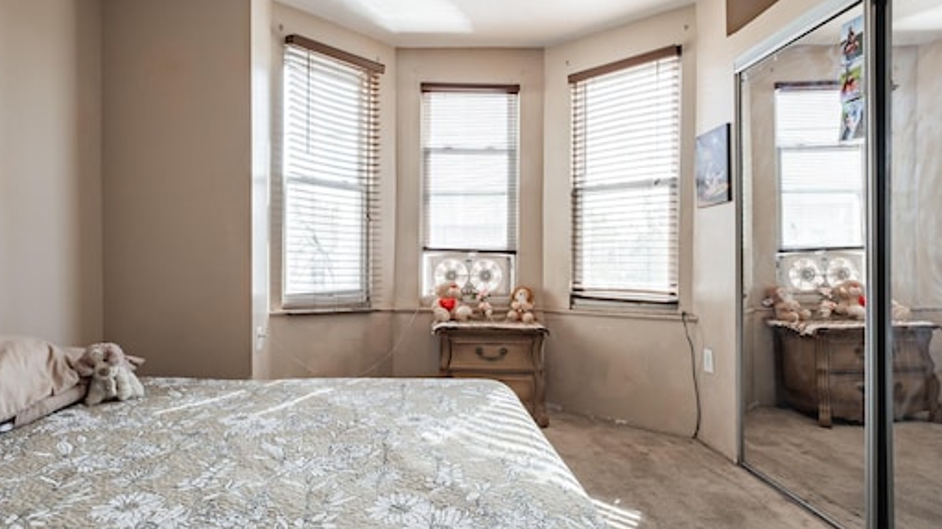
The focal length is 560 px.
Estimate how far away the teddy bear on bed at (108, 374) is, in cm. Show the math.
Endpoints: (72, 362), (143, 362)
Actual size ~ 24.7 cm
Size in the image = 143 - 72 = 71 px
Depth = focal length * actual size / size in the image = 560 * 24.7 / 71 = 194.8 cm
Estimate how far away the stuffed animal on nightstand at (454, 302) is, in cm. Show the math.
Endpoints: (447, 281), (447, 322)
Actual size ~ 28.4 cm
Size in the image = 322 - 281 = 41 px
Depth = focal length * actual size / size in the image = 560 * 28.4 / 41 = 387.9 cm
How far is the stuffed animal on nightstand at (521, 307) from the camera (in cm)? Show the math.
Endpoints: (521, 286), (521, 322)
Actual size ~ 25.5 cm
Size in the image = 322 - 286 = 36 px
Depth = focal length * actual size / size in the image = 560 * 25.5 / 36 = 396.7 cm
